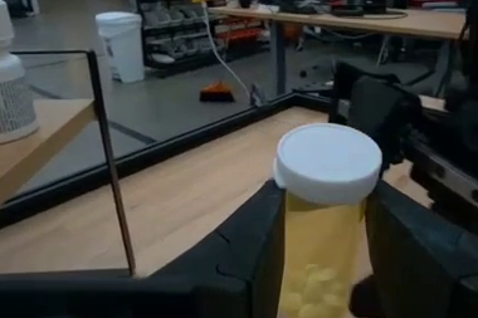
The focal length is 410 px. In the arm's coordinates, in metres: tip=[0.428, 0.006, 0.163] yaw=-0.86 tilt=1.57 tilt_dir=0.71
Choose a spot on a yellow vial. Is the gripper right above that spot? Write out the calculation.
Yellow vial: at (328, 160)
Spot straight below the gripper: (328, 202)
Offset right in the picture ≈ -0.002 m
Offset up in the picture ≈ -0.007 m, after correcting for the viewing angle (in raw pixels, the point is above the landing spot)
Picture right, in the arm's axes = (cos(yaw), sin(yaw)) = (cos(-0.86), sin(-0.86)) = (0.652, -0.758)
Picture up, in the arm's axes = (-sin(yaw), cos(yaw)) = (0.758, 0.652)
Move = offset right · picture right + offset up · picture up = -0.002 · (0.652, -0.758) + (-0.007) · (0.758, 0.652) = (-0.007, -0.003) m
New position = tip + move = (0.428, 0.006) + (-0.007, -0.003) = (0.421, 0.003) m
Length of the move = √((-0.007)² + (-0.003)²) = 0.008 m
Lined up (within 0.02 m)? 0.008 < 0.02, so yes
